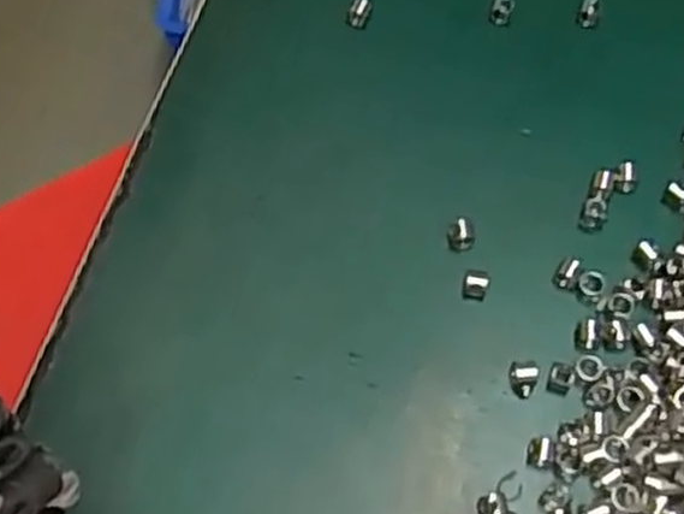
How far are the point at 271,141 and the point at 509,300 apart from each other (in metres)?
0.127

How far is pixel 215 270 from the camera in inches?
15.38

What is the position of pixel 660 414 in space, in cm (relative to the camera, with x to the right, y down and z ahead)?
(11.9, 5.9, 34.6)

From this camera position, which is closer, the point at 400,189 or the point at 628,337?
the point at 628,337

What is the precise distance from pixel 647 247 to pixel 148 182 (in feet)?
0.686

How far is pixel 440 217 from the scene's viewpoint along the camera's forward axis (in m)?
0.398

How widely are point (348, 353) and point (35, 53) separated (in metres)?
1.305

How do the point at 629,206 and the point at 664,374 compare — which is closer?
the point at 664,374

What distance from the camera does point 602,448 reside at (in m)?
0.343

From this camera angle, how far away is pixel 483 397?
0.359 metres

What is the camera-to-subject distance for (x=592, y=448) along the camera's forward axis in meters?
0.344

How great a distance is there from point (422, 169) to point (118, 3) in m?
1.224

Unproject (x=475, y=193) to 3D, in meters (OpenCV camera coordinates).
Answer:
(0.057, -0.027, 0.402)

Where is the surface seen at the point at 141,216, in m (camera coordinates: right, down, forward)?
(-0.083, -0.017, 0.399)

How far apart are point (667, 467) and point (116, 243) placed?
23.2 cm

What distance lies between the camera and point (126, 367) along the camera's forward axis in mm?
368

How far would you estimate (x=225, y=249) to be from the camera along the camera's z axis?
0.396 meters

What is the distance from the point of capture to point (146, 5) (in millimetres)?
1501

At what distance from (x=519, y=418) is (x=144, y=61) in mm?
1269

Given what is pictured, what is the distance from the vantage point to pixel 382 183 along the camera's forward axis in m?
0.407
